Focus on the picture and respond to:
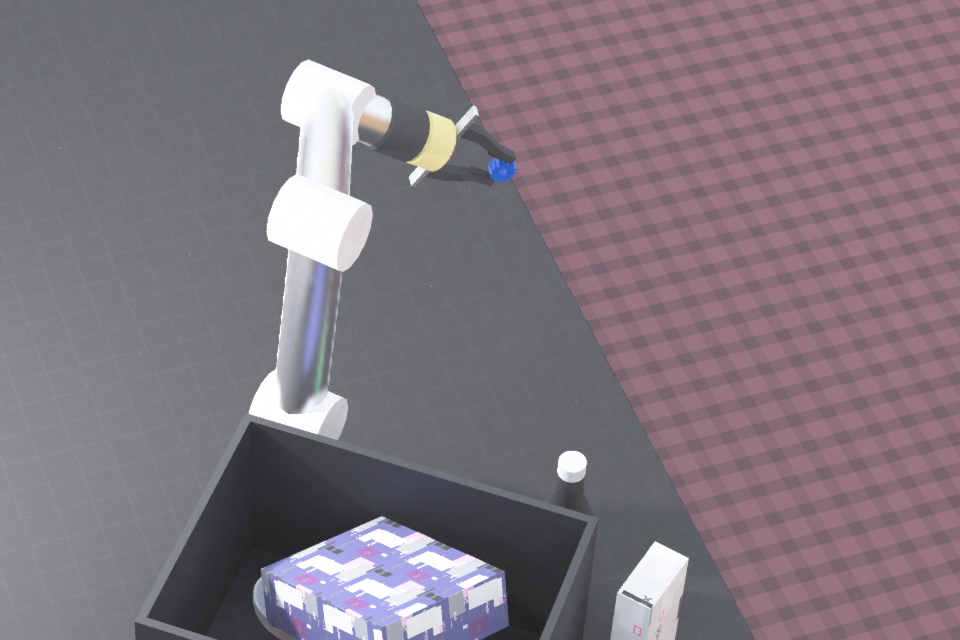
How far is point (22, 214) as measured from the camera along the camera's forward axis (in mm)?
3661

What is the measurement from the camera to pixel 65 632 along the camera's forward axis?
10.604ft

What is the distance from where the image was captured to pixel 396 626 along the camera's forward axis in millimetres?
2965

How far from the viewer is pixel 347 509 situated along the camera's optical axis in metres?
3.22

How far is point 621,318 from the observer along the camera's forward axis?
4805 mm

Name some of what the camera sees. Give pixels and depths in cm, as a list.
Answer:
- gear [501, 170]: 357.9 cm

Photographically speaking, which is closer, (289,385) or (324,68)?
(289,385)

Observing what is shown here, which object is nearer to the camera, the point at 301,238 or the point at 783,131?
the point at 301,238

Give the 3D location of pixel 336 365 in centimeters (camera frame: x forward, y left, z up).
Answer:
(351.9, 17.2, -5.4)

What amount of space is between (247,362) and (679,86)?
6.069ft

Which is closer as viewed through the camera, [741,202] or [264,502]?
[264,502]

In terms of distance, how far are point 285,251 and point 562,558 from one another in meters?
0.68

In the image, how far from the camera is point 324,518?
10.636 feet

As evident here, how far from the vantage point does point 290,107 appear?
3.41m

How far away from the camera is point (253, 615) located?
3.26 meters

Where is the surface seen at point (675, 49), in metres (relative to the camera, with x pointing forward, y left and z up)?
(5.257, -0.349, 0.484)

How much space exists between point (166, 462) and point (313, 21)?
0.79 metres

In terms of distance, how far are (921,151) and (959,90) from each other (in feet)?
0.59
